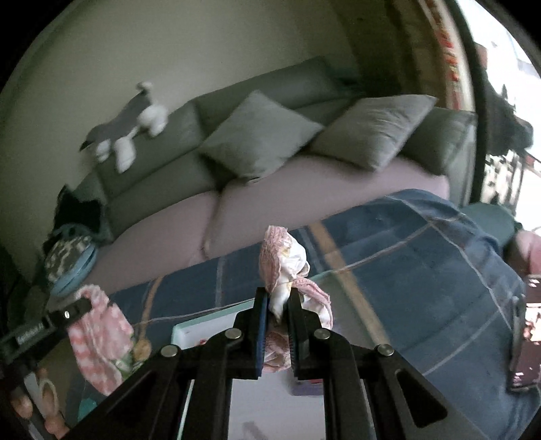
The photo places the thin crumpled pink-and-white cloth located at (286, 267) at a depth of 11.2 cm.
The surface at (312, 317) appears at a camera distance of 9.1 cm.
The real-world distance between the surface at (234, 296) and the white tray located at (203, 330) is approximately 8.6 cm.
